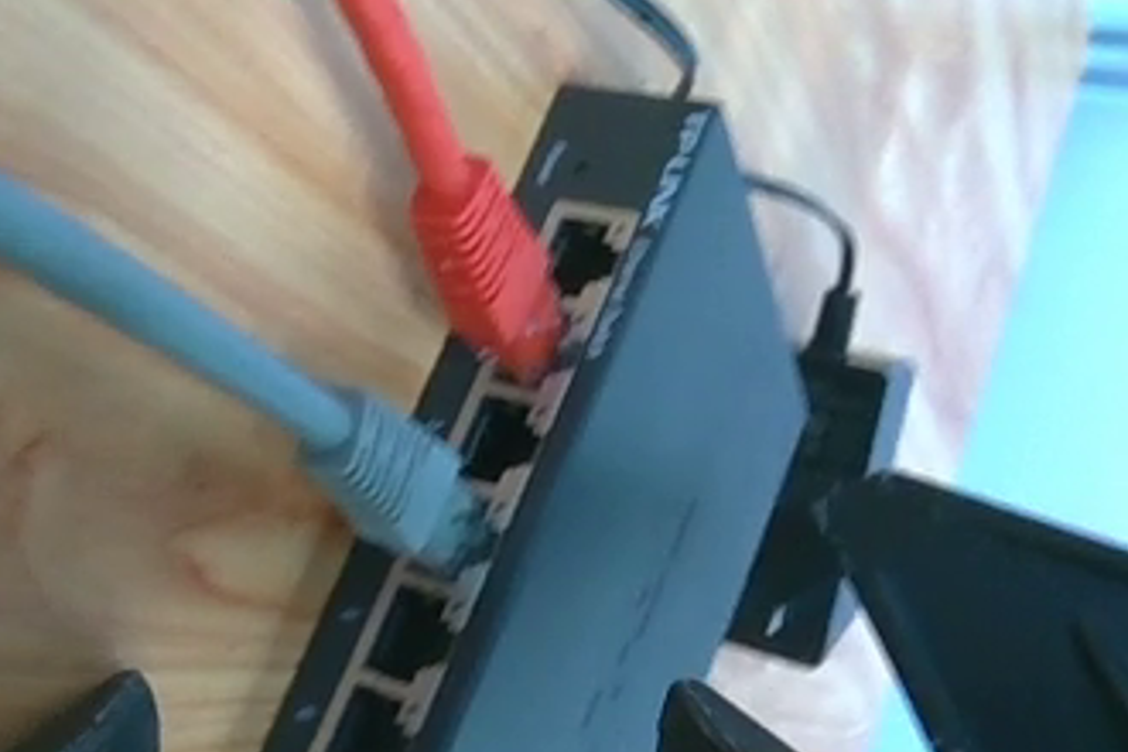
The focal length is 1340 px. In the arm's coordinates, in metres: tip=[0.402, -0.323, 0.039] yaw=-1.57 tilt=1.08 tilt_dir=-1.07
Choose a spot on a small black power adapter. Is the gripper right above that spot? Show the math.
Small black power adapter: at (794, 606)
Spot straight below the gripper: (211, 651)
Offset right in the picture: about 0.176 m
Offset up in the picture: about -0.065 m (as if seen from straight overhead; perspective puts the point's pixel above the landing spot)
Picture right, in the arm's axes = (cos(yaw), sin(yaw)) = (cos(-1.57), sin(-1.57)) = (0.001, -1.000)
Picture up, in the arm's axes = (-sin(yaw), cos(yaw)) = (1.000, 0.001)
Move = offset right * picture right + offset up * picture up = 0.176 * (0.001, -1.000) + (-0.065) * (1.000, 0.001) = (-0.065, -0.176) m
Target = tip + move = (0.402, -0.323) + (-0.065, -0.176) = (0.337, -0.499) m
Distance to move = sqrt((-0.065)^2 + (-0.176)^2) = 0.188 m
Lined up (within 0.02 m)? 0.188 >= 0.02, so no
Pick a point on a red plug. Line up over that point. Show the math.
Red plug: at (483, 258)
Spot straight below the gripper: (211, 651)
Offset right in the picture: about 0.033 m
Offset up in the picture: about 0.044 m
Picture right, in the arm's axes = (cos(yaw), sin(yaw)) = (cos(-1.57), sin(-1.57)) = (0.001, -1.000)
Picture up, in the arm's axes = (-sin(yaw), cos(yaw)) = (1.000, 0.001)
Move = offset right * picture right + offset up * picture up = 0.033 * (0.001, -1.000) + 0.044 * (1.000, 0.001) = (0.044, -0.033) m
Target = tip + move = (0.402, -0.323) + (0.044, -0.033) = (0.446, -0.356) m
Distance to move = sqrt(0.044^2 + (-0.033)^2) = 0.055 m
Lined up already (within 0.02 m)? 0.055 >= 0.02, so no
